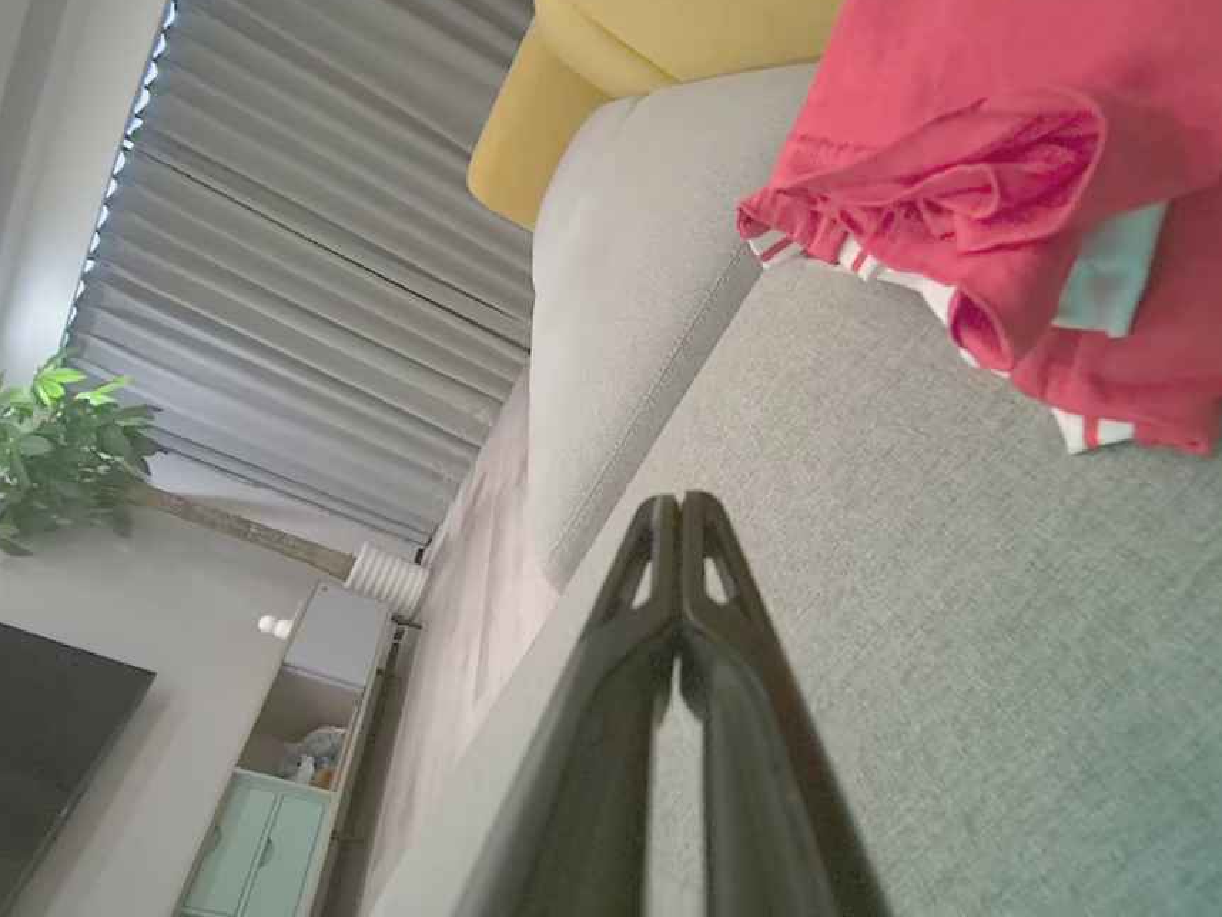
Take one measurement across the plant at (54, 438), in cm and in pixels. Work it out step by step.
True span ≈ 68.7 cm
Opposite edges: (39, 367), (73, 528)
Span in the image = √((73 − 39)² + (528 − 367)²) = 165 px
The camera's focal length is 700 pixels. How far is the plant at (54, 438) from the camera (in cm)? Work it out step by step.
Depth = focal length × true span ÷ span in the image = 700 × 68.7 ÷ 165 = 291.5 cm
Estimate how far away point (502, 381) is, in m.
3.800
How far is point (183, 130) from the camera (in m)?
3.085
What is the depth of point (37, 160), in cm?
301.9
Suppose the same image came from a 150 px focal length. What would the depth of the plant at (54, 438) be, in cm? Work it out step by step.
Depth = focal length × true span ÷ span in the image = 150 × 68.7 ÷ 165 = 62.5 cm
